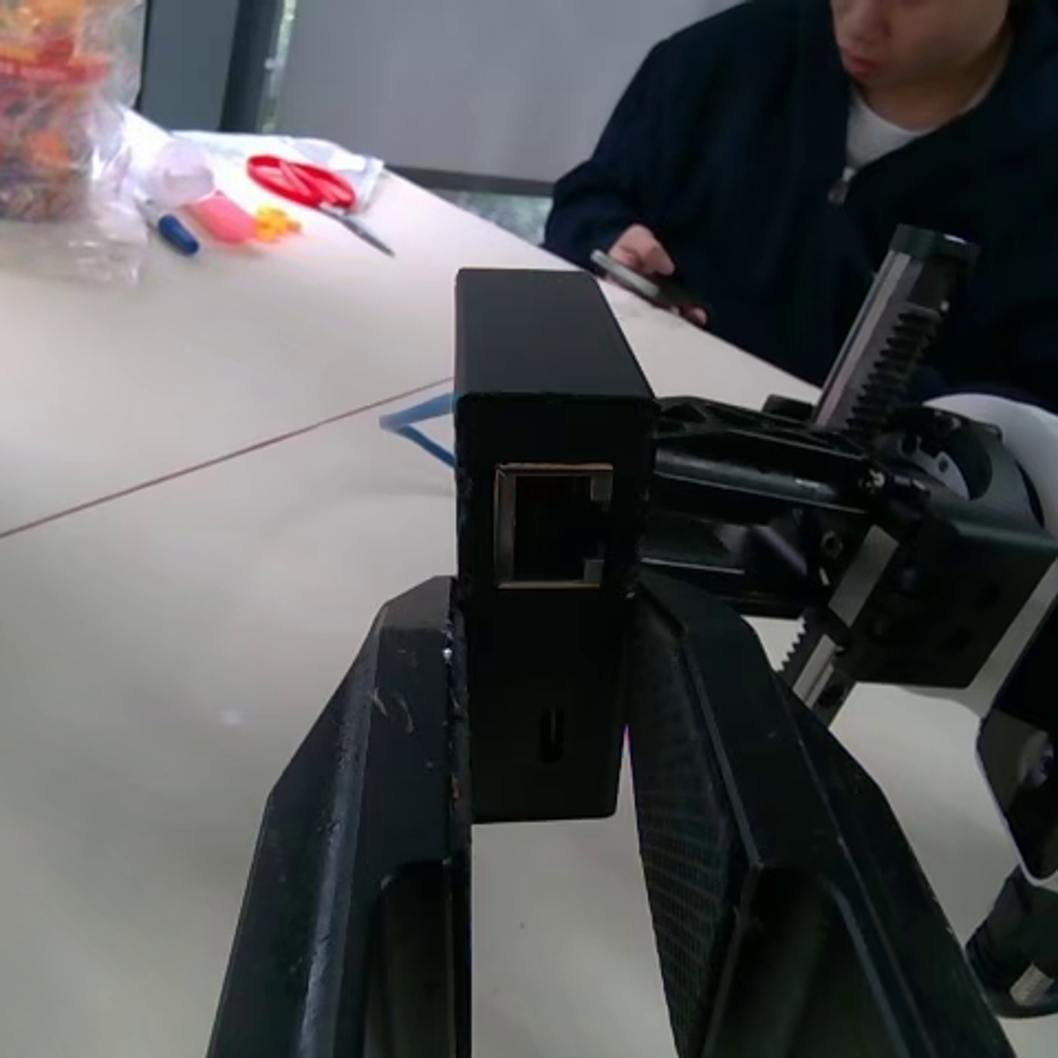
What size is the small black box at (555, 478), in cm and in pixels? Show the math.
Physical size ≈ 6.8 cm
Edges: (555, 274), (555, 818)
Size in pixels = 818 - 274 = 544 px
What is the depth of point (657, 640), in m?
0.083
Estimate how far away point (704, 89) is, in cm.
88.0
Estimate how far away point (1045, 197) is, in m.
0.809
